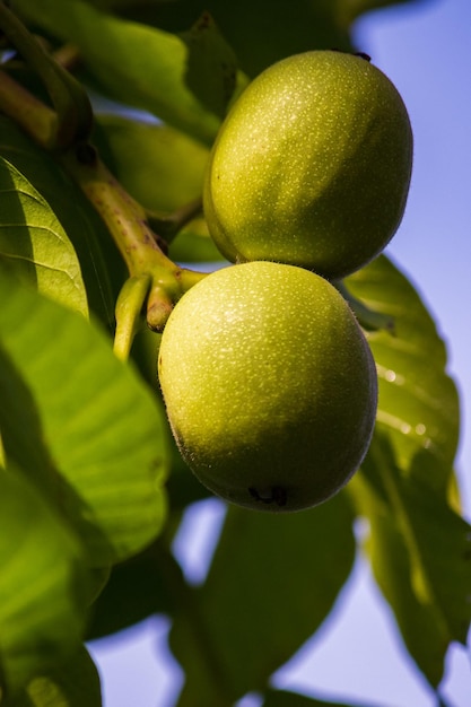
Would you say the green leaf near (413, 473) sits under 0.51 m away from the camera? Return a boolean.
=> true
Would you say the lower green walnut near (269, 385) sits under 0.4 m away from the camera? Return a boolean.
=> true
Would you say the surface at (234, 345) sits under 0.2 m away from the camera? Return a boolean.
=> false
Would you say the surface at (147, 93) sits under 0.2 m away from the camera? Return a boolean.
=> false
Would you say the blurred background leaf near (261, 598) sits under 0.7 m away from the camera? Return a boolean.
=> true
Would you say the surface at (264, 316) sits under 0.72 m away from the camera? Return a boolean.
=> true
